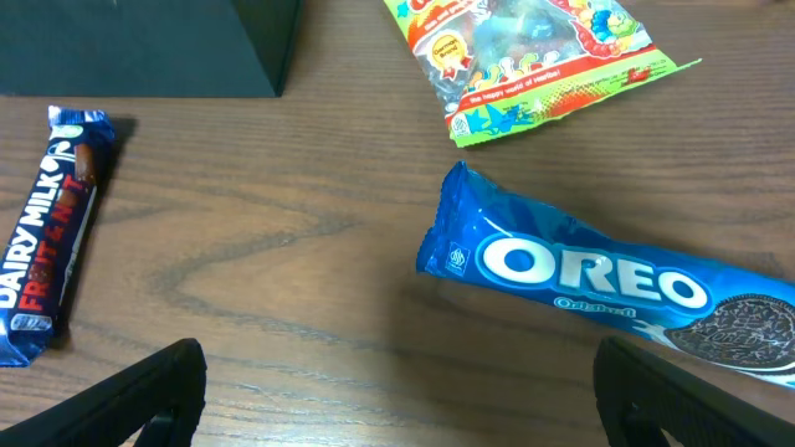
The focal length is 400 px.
Query: To slide the blue Oreo packet near x=506, y=246 away from the long dark-blue milk-chocolate packet near x=42, y=248, which way should I push it, left or right, from the camera's view?
Result: Right.
Query: The long dark-blue milk-chocolate packet near x=42, y=248 lands on which side, left or right, if the image is flipped top-to-bottom?
Result: Left.
Query: To move the Haribo bag near x=523, y=60 to the centre of the picture, should it be slid right or left?
Result: Left.
Query: If arms enter from the left and right edges of the photo and the nearer arm always does the grasp, should the left arm take the Haribo bag near x=523, y=60?
Result: No.
